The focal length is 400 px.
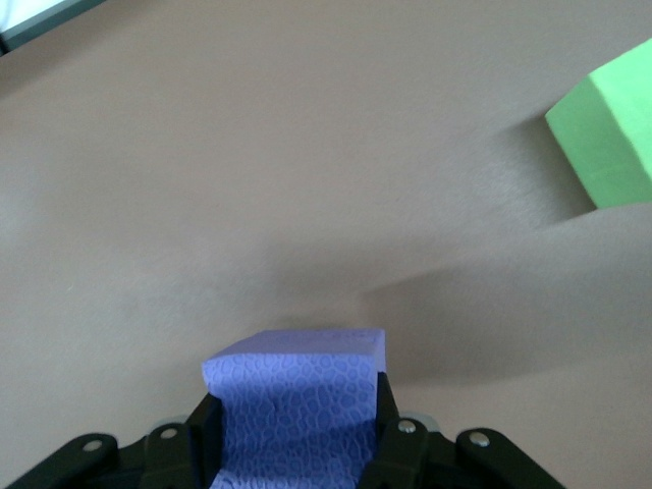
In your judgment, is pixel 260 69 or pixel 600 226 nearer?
pixel 600 226

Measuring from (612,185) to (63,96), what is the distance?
0.359 meters

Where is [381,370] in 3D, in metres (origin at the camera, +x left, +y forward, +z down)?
(-0.021, 0.158, 0.050)

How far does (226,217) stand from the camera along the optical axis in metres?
0.264

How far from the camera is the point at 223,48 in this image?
10.27 inches

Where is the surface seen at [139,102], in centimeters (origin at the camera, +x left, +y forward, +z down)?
(13.3, 27.6, -10.1)

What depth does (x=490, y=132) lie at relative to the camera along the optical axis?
22.6cm

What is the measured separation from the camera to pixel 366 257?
244 millimetres

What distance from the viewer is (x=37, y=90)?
29.5 centimetres

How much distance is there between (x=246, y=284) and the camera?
10.32 inches

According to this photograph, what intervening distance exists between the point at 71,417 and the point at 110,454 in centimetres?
24.9

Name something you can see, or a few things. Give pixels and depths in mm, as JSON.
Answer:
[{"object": "purple block", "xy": [302, 409], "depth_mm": 123}]

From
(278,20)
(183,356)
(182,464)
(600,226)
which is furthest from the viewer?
(183,356)

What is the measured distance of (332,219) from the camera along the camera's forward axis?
248mm

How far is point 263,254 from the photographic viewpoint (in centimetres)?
25.9

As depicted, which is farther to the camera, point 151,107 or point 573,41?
point 151,107

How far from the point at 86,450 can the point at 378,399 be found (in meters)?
0.086

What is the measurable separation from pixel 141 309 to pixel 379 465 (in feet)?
0.786
